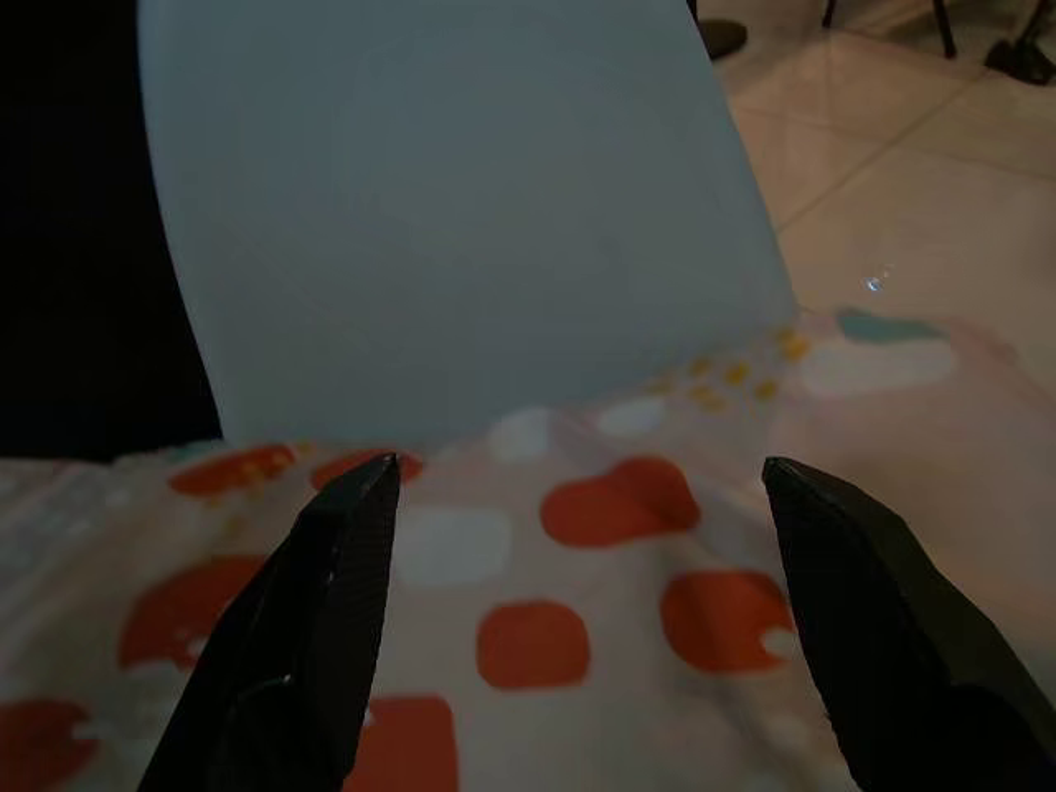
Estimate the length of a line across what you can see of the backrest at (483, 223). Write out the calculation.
Real size ~ 35.5 cm
Opposite edges: (165, 223), (768, 223)
Size in the image = 768 - 165 = 603 px
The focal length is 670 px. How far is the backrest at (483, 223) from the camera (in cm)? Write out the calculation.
Distance from the camera = focal length * real size / size in the image = 670 * 35.5 / 603 = 39.4 cm
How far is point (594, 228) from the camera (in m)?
0.39
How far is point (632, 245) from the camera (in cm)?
39.1
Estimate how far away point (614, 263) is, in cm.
39.6
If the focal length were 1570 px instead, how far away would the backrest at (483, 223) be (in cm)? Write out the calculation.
Distance from the camera = focal length * real size / size in the image = 1570 * 35.5 / 603 = 92.4 cm
